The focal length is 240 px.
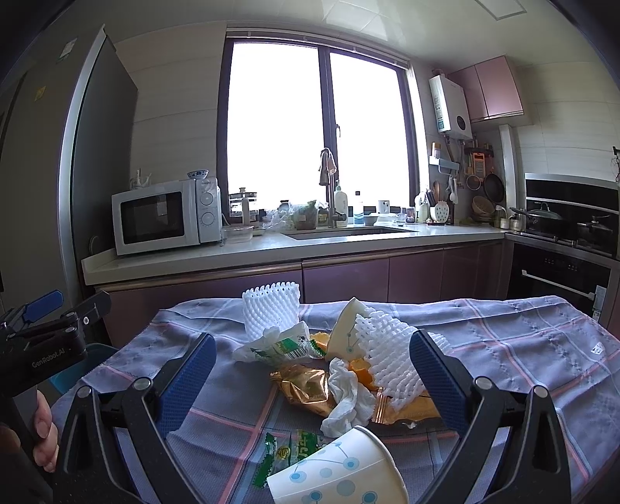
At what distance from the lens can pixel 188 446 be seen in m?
0.16

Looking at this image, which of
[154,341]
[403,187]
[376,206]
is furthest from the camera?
[403,187]

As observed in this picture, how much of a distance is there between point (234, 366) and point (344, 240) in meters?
0.61

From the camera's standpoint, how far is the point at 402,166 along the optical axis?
63.40 inches

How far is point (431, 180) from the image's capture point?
1518 mm

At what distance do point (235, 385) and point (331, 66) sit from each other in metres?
1.87

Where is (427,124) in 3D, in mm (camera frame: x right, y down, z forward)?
(888, -1109, 1428)

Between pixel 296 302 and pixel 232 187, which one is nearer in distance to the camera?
pixel 296 302

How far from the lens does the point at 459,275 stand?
1.06m

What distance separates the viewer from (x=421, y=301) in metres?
0.97

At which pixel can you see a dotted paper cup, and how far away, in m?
[341, 469], 0.108 m

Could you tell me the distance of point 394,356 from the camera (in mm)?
208

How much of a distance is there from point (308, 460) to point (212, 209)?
857 mm

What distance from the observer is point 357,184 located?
1411 mm

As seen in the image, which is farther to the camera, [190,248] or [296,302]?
[190,248]

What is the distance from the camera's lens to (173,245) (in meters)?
0.77

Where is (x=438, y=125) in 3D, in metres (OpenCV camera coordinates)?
(1.006, -1.136, 1.436)

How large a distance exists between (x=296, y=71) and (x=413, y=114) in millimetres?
970
